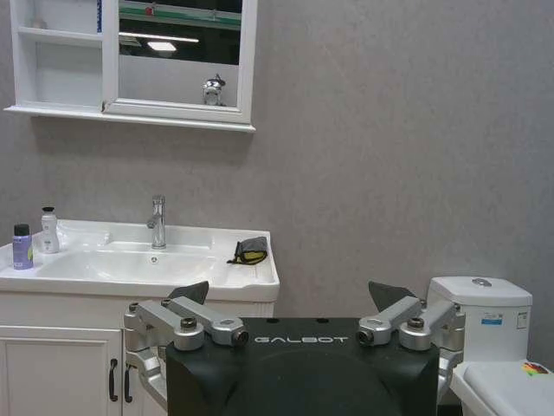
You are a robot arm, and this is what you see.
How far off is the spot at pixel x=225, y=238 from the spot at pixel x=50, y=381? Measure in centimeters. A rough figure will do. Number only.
66
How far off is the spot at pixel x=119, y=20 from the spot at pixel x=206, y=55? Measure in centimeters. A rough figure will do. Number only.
28
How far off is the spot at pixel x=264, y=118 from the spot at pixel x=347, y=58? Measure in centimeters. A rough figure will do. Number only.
37
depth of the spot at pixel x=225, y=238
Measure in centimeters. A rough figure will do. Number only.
126
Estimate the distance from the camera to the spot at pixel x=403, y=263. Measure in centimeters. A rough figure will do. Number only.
135
